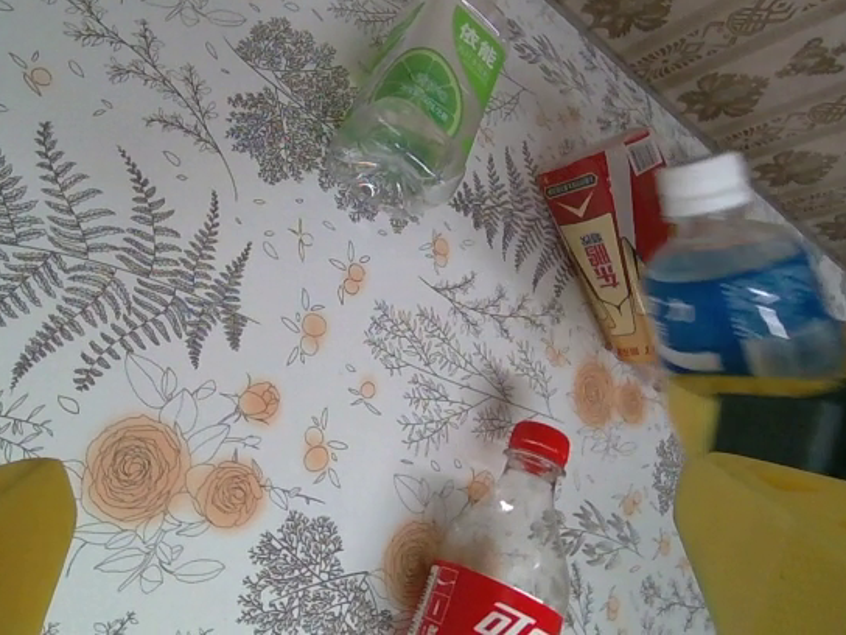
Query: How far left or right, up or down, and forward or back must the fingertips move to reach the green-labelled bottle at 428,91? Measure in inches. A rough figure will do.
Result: 1 inch to the right, then 1 inch up, then 9 inches forward
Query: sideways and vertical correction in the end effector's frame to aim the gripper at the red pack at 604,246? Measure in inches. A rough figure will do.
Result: 6 inches right; 3 inches down
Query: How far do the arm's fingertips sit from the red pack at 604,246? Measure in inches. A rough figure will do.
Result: 12 inches
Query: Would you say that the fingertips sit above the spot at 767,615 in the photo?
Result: yes
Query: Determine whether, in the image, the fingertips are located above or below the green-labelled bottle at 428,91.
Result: below
